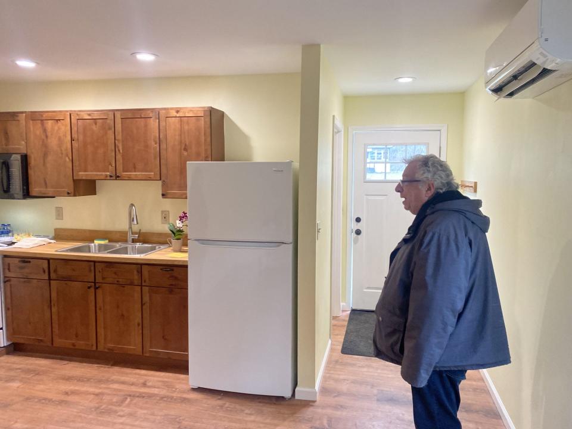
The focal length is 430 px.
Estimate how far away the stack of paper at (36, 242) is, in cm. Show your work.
Edge pixels: (12, 245), (54, 240)
True size ≈ 36.4 cm
Size in the image = √((54 - 12)² + (245 - 240)²) = 42 px
Distance from the camera = focal length × true size / size in the image = 430 × 36.4 / 42 = 372.7 cm
